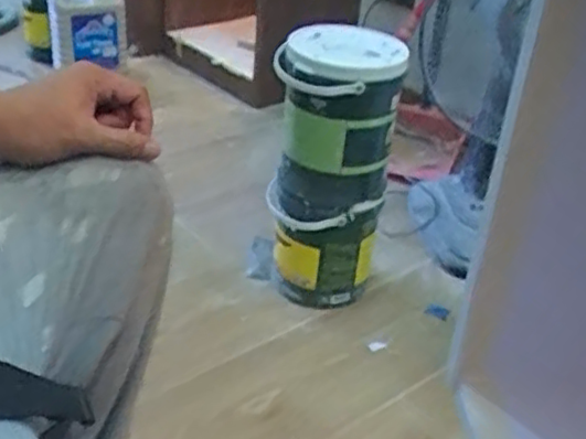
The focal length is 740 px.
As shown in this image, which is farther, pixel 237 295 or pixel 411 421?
pixel 237 295

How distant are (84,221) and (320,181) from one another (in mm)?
585

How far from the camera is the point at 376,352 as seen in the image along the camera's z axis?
113.0 centimetres

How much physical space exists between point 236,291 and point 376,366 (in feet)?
0.923

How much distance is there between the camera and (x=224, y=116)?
1824mm

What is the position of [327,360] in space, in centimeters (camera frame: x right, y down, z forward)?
(5.2, 21.5, 112.6)

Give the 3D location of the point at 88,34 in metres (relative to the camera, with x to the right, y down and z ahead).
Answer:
(-0.523, -0.474, 1.895)

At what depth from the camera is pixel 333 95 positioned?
1.006 metres

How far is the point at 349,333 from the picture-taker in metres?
1.172

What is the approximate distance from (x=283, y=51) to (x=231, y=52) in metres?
0.900

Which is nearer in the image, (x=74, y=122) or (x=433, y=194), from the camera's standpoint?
(x=74, y=122)

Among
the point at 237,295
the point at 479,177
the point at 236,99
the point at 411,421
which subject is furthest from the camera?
the point at 236,99

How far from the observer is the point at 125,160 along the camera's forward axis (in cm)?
58.7

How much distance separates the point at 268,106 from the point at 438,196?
502mm

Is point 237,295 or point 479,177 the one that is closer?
point 237,295

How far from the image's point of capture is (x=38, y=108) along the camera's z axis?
558 mm

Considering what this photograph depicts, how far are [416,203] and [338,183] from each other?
44.8 cm

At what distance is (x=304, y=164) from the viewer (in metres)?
1.106

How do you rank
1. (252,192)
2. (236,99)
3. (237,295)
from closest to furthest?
(237,295)
(252,192)
(236,99)

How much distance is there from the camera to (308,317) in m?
1.203

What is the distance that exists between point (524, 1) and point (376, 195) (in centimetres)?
40.7

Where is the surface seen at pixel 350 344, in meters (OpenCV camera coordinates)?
(0.090, 0.197, 1.156)

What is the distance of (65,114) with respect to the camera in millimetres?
570
